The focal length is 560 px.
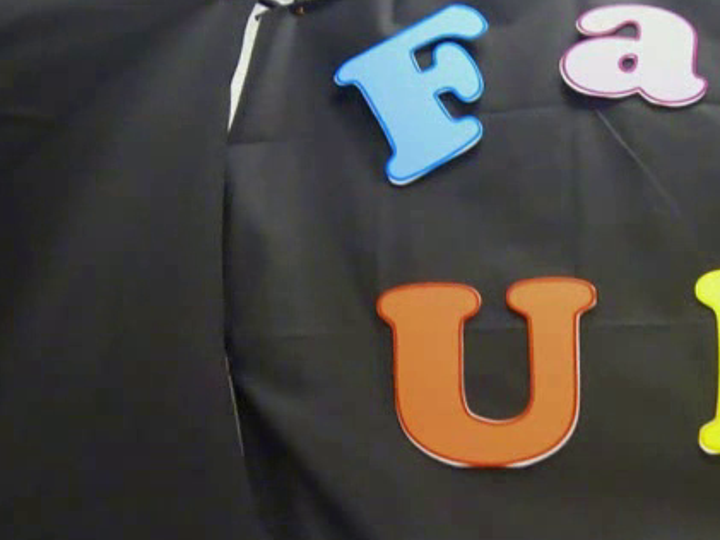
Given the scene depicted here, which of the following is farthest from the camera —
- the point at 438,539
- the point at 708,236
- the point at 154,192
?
the point at 154,192

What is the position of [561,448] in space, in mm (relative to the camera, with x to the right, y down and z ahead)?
(270, 279, 672)

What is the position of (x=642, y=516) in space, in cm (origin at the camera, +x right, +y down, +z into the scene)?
(36.6, 38.1, 59.3)

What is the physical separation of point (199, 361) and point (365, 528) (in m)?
0.380

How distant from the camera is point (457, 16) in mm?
847

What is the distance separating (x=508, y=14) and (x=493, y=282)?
1.734 ft

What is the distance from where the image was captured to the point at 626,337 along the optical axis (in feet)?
2.182

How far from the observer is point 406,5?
90.1 cm

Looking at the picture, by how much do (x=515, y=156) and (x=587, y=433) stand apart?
18.54 inches

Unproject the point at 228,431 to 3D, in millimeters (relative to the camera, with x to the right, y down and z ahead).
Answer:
(-216, 259, 795)

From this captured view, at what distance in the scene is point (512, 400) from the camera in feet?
2.344

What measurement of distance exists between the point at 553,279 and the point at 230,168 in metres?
0.580

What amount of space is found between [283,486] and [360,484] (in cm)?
14.1

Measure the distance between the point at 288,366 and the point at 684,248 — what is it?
0.618m

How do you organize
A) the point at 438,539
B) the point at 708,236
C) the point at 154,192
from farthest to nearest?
the point at 154,192 → the point at 438,539 → the point at 708,236

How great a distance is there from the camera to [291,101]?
94.3cm

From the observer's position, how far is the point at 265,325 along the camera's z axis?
858 millimetres

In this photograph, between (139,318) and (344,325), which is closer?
(139,318)

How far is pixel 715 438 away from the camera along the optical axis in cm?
58.1

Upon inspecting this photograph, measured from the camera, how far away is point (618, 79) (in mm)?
724

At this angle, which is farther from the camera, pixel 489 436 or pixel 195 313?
pixel 195 313

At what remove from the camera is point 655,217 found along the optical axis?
67.8 centimetres

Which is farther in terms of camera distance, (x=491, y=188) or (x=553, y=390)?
(x=491, y=188)
